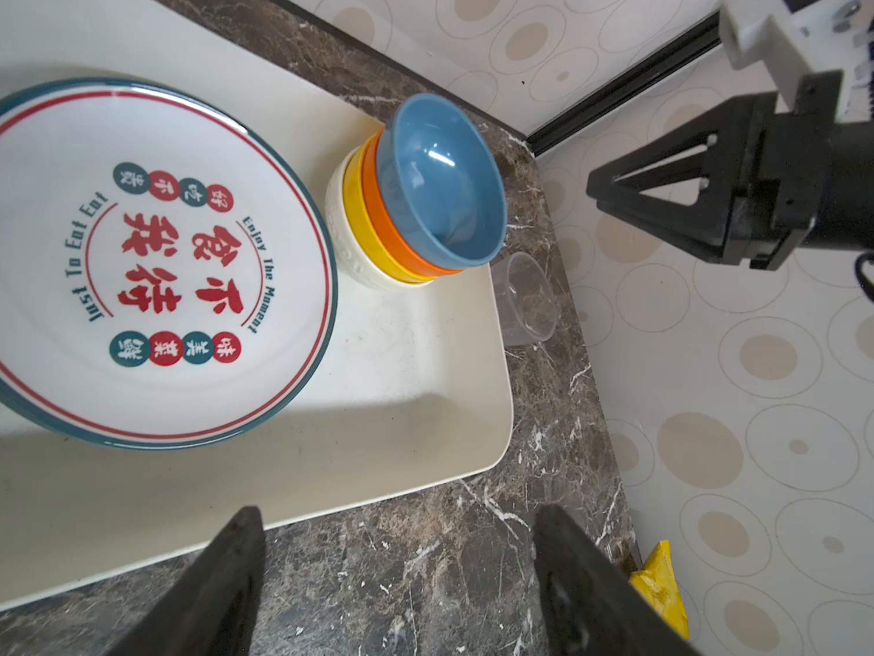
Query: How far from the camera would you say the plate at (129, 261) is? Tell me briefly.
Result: 219 millimeters.
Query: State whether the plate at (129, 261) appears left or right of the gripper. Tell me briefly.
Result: Confirmed: left.
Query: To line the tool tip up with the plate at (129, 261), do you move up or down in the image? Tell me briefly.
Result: Up, as the camera sees it.
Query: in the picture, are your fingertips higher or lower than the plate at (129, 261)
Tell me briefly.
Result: The fingertips are lower in the picture.
